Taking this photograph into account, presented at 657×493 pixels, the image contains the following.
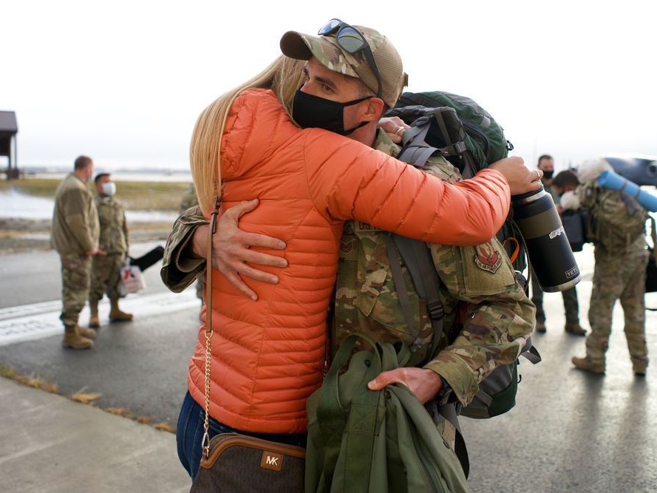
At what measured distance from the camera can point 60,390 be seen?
16.7ft

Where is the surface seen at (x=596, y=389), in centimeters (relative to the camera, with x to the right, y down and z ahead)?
(241, 128, 528)

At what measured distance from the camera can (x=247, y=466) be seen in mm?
1545

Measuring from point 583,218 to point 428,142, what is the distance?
188 inches

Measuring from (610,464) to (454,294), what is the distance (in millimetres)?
3054

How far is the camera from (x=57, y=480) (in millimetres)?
3554

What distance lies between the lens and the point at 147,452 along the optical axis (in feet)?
13.0

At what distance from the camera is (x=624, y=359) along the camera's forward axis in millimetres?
6134

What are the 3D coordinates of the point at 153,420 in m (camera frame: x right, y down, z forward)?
(-1.31, 1.31, 4.48)

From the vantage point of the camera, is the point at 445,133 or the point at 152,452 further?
the point at 152,452

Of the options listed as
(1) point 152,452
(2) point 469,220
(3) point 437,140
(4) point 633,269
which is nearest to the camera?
(2) point 469,220

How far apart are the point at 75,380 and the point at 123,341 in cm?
135

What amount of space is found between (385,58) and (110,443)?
11.5ft

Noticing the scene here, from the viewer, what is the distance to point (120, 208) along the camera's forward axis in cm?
810

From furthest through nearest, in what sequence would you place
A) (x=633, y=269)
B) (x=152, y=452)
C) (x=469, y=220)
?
(x=633, y=269)
(x=152, y=452)
(x=469, y=220)

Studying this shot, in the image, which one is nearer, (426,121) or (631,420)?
(426,121)

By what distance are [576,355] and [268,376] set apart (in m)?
5.50

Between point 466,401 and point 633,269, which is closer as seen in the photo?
point 466,401

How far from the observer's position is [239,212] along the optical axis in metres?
1.61

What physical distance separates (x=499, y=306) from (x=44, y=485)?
121 inches

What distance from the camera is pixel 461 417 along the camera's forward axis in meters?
4.73

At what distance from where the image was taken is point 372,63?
4.95 feet

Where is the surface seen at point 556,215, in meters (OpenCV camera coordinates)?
(0.72, -0.10, 1.86)
